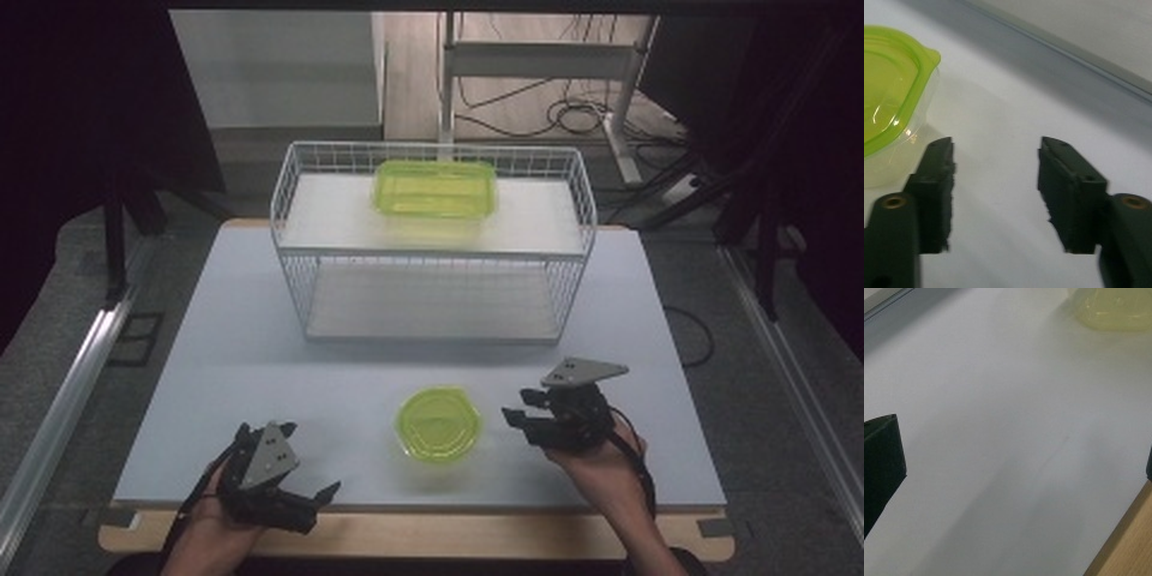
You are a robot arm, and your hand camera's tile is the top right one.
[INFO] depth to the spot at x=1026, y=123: 202 millimeters
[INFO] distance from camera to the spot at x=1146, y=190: 178 millimeters
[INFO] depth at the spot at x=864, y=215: 161 millimeters
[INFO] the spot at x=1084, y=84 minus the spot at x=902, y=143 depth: 34 millimeters
